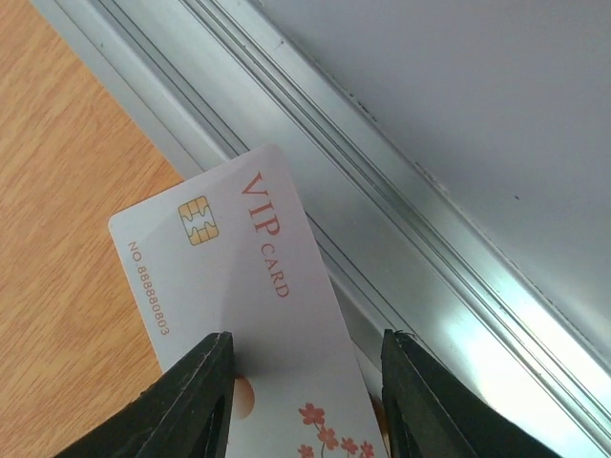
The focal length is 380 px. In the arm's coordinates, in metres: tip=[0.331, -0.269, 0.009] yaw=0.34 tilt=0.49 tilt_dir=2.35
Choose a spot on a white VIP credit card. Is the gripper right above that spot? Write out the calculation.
White VIP credit card: pixel (220, 253)
Where the gripper would land: (305, 359)
Offset right in the image ≈ -0.019 m
Offset up in the image ≈ 0.027 m
Image right, in the arm's axes = (cos(yaw), sin(yaw)) = (cos(0.34), sin(0.34)) = (0.943, 0.333)
Image up, in the arm's axes = (-sin(yaw), cos(yaw)) = (-0.333, 0.943)
Move = offset right * image right + offset up * image up = -0.019 * (0.943, 0.333) + 0.027 * (-0.333, 0.943) = (-0.027, 0.019) m
Target = tip + move = (0.331, -0.269) + (-0.027, 0.019) = (0.304, -0.250) m
Length of the move = sqrt((-0.027)^2 + 0.019^2) = 0.033 m
Lined up (within 0.02 m)? 0.033 >= 0.02, so no
